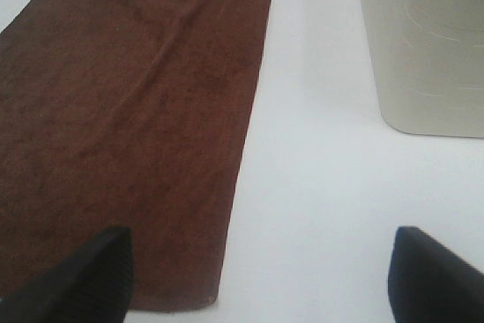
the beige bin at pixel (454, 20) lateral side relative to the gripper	right
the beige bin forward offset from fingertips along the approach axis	25.2 cm
